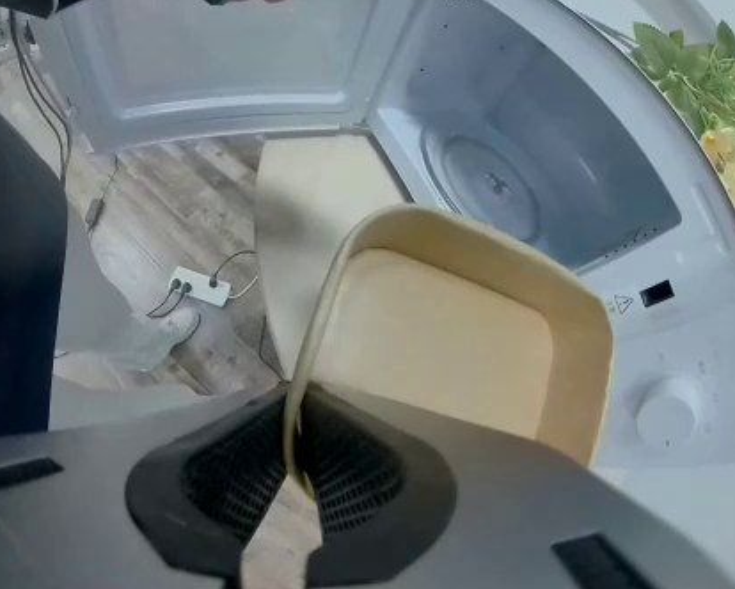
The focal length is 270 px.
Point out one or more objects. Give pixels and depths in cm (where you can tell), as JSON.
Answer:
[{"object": "power strip", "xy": [197, 284], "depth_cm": 82.7}, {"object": "glass turntable", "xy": [489, 180]}]

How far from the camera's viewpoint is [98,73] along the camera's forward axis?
0.374ft

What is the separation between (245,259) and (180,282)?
10.34 inches

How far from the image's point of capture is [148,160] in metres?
0.841

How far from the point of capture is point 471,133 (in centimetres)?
38.1

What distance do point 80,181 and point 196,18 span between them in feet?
4.181

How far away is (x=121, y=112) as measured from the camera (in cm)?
16.3

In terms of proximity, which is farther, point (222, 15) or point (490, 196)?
point (490, 196)

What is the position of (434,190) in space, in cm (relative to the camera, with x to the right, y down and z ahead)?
(7.9, -11.5, 29.6)

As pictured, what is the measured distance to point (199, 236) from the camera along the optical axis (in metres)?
0.881

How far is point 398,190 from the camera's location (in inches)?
13.38

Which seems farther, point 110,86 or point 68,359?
point 68,359

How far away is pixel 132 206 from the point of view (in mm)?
782

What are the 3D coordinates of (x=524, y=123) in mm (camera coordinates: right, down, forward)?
(287, -276, 395)

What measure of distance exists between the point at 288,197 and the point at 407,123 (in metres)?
0.197

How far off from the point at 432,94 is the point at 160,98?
0.366 metres

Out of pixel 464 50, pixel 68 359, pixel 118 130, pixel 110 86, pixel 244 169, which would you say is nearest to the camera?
pixel 110 86

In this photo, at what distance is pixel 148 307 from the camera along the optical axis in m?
0.754
